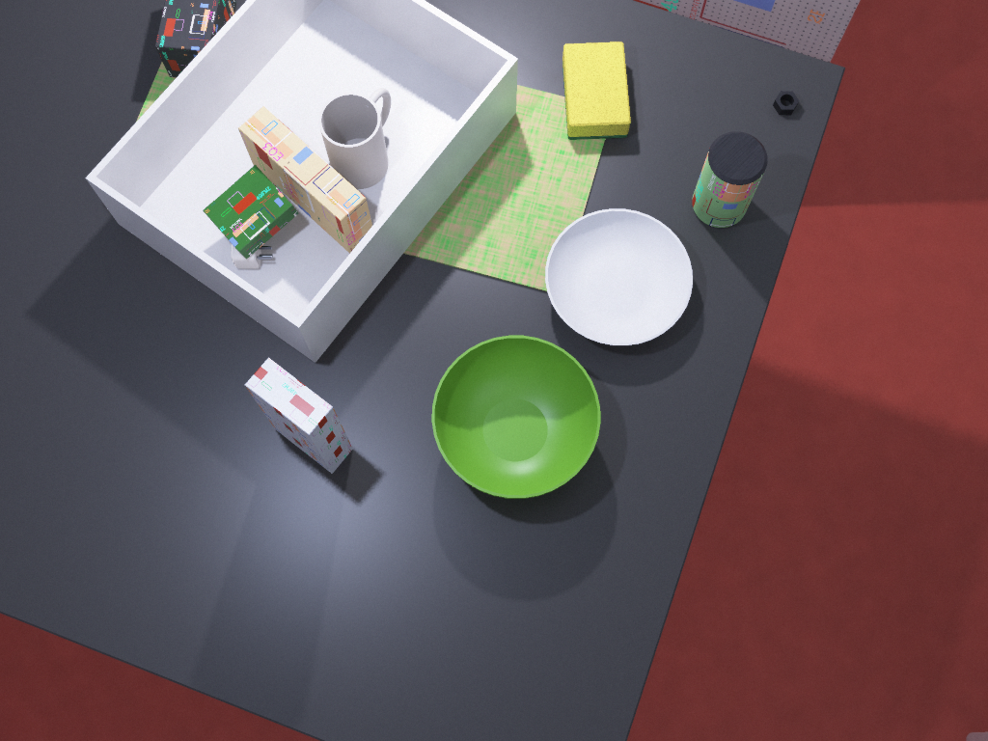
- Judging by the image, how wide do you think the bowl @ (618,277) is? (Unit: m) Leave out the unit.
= 0.17
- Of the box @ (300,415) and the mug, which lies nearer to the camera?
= box
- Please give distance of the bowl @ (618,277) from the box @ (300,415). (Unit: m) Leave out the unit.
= 0.43
